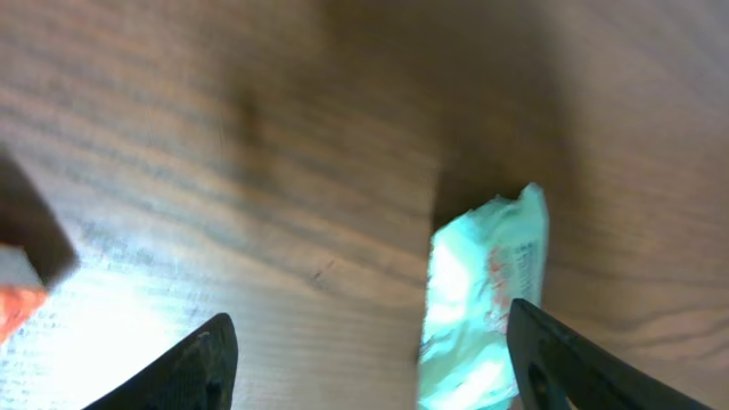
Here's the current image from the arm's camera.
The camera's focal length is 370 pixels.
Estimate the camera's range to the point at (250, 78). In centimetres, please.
15.0 centimetres.
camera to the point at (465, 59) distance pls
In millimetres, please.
185 millimetres.
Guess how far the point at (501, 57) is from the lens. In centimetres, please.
19.2 centimetres.
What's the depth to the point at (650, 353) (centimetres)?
28.5 centimetres.
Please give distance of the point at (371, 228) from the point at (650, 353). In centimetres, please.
26.5 centimetres.
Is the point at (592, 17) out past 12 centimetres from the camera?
Yes.
